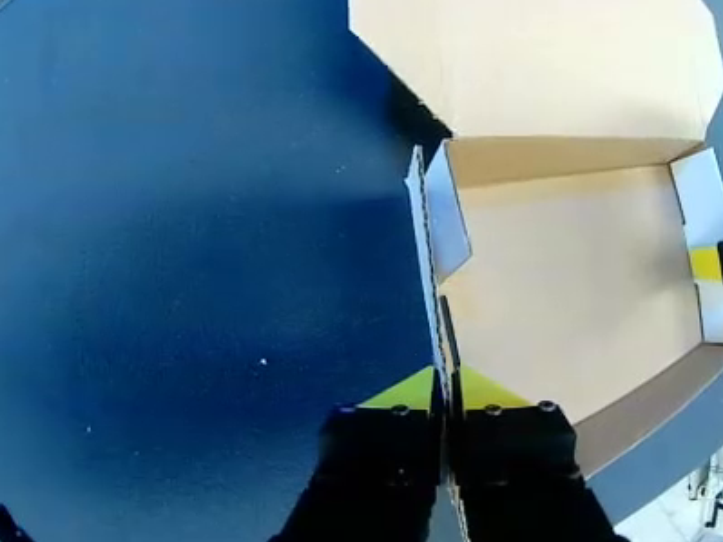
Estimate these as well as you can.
Give me the range from the camera to point (x=276, y=256). Round it.
Roughly 15 centimetres
What distance separates point (x=221, y=86) from the camera? Round it.
Roughly 15 centimetres
Where along the depth axis is point (x=327, y=98), counting from the camera? Round it.
Roughly 16 centimetres
Depth estimate for point (x=301, y=455), please. Round it.
Roughly 15 centimetres
Tell me how far into the scene point (x=260, y=345) sits, measured from the camera. Round it.
Roughly 15 centimetres
Depth of point (x=700, y=89) from the viewer? Round it.
Roughly 14 centimetres
Give the depth of point (x=292, y=46) relative to the camera. Round it.
Roughly 16 centimetres
